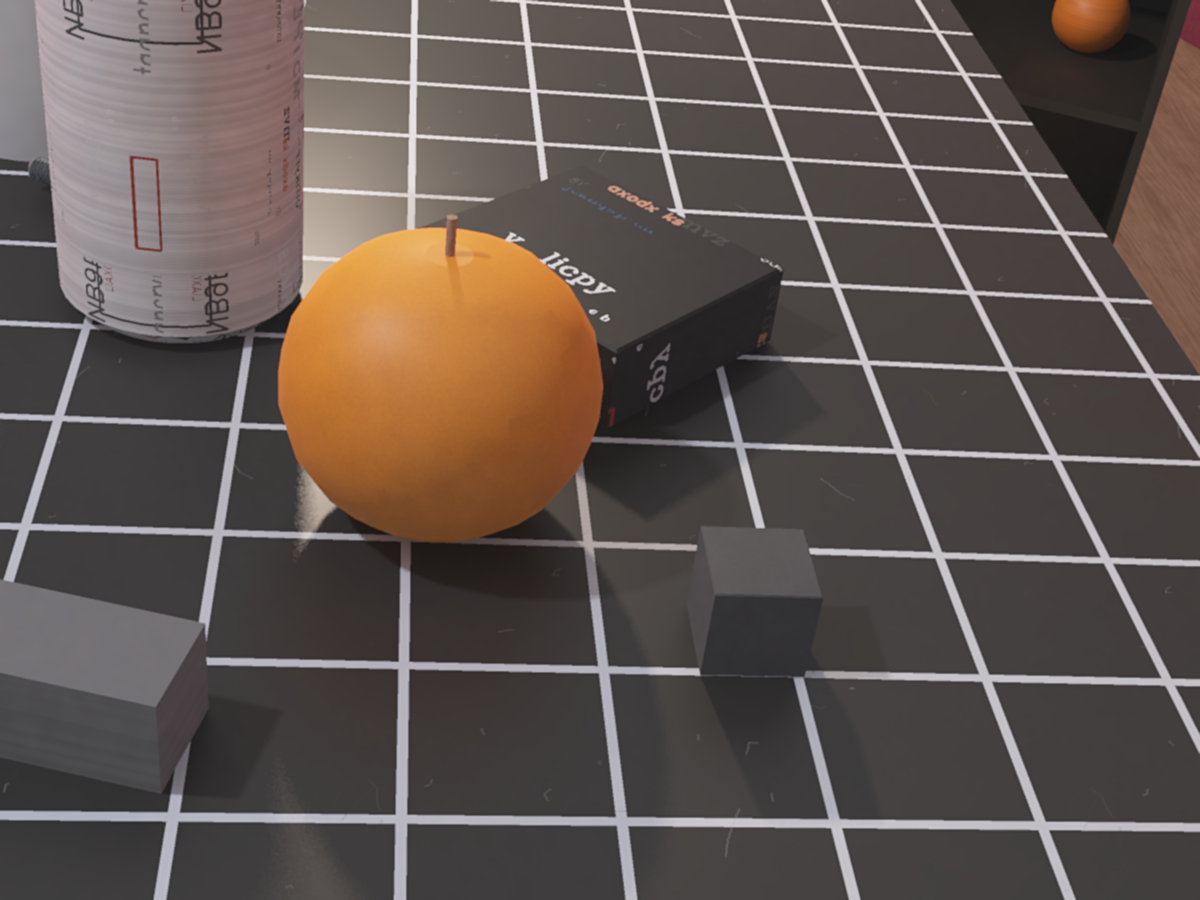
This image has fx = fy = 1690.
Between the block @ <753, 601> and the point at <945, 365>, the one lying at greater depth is the point at <945, 365>.
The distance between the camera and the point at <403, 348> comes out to 39.4 centimetres.
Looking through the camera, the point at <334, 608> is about 41.7 centimetres away.
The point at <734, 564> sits 40.6 centimetres from the camera.
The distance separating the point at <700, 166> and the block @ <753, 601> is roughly 28.1 centimetres.
